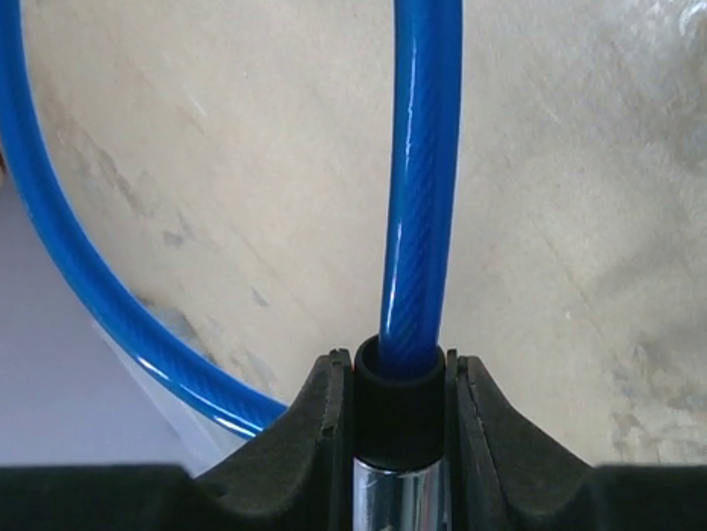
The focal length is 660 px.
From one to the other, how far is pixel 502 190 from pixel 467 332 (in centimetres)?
8.9

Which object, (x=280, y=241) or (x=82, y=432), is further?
(x=82, y=432)

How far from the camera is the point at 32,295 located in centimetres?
75.8

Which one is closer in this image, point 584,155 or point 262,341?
point 584,155

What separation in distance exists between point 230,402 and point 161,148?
26.9 centimetres

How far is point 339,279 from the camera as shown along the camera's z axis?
348 mm

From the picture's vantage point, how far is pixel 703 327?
0.194 metres

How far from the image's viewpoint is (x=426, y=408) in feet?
0.448

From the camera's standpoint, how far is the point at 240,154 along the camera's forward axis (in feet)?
1.111

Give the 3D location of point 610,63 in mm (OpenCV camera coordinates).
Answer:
(66, -52, 164)

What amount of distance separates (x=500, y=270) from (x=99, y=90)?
0.293 meters

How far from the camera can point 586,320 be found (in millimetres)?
231

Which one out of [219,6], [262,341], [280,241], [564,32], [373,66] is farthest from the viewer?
[262,341]

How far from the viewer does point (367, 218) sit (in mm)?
292

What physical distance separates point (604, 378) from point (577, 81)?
4.77 inches

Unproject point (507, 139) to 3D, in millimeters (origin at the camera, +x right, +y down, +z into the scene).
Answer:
(49, -40, 205)

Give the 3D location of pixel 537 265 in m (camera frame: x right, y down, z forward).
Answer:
(0.066, 0.000, 0.232)

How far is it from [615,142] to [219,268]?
33.3 centimetres

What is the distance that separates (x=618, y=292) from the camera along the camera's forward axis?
212 mm

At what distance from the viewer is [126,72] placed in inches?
14.74

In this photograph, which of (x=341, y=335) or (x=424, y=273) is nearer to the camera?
(x=424, y=273)

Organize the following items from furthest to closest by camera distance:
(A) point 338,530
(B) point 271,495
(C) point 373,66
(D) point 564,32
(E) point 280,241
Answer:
(E) point 280,241 > (C) point 373,66 > (D) point 564,32 > (A) point 338,530 > (B) point 271,495

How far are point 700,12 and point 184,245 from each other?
40.3 cm
